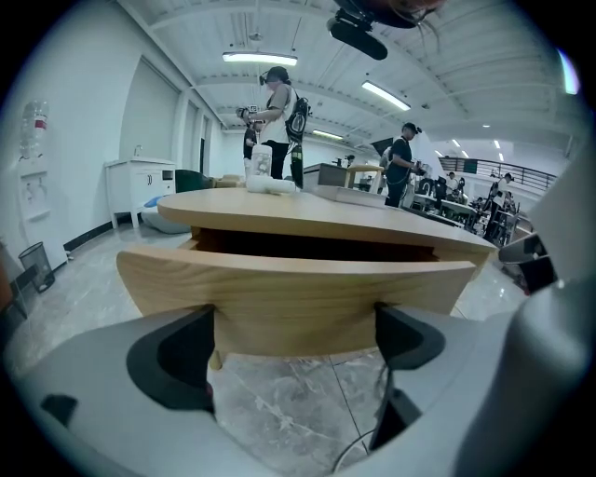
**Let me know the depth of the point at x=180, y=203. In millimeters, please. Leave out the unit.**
142

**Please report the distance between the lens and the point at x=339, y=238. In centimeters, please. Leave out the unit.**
12.7

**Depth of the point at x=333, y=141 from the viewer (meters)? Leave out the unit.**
4.902

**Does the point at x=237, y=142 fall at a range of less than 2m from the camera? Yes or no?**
no

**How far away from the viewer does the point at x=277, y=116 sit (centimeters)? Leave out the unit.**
96.0

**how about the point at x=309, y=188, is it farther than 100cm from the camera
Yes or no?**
yes

